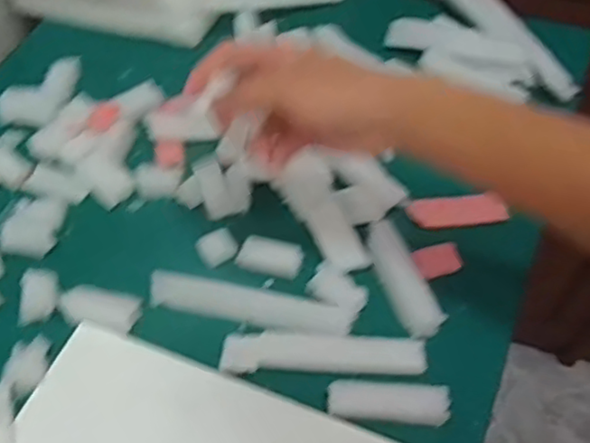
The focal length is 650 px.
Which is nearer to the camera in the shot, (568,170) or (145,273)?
(568,170)

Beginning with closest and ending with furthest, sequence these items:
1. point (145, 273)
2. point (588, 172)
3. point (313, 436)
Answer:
point (588, 172) → point (313, 436) → point (145, 273)

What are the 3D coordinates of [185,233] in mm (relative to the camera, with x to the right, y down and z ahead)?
(-98, 13, 577)

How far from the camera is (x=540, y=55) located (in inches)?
26.41

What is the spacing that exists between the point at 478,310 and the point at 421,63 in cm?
28.8

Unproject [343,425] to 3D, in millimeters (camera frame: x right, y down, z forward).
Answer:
(34, 144, 448)

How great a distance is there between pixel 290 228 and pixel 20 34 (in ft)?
1.427

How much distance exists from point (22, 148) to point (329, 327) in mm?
351

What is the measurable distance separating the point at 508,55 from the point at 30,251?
19.43 inches

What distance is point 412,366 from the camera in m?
0.484

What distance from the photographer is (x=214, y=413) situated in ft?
1.486

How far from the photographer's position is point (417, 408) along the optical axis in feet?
1.496

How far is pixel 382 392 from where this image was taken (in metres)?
0.463

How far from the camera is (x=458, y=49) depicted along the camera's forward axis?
0.698 m

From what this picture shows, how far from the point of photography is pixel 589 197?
0.383 metres

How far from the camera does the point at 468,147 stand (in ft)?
1.335

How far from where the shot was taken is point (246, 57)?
0.434 meters

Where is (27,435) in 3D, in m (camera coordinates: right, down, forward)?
(-0.197, 0.157, 0.453)

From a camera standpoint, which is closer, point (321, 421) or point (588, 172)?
point (588, 172)

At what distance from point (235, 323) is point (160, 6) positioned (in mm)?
382

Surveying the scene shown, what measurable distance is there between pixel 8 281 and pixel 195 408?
0.672 ft

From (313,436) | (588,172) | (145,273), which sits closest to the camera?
(588,172)
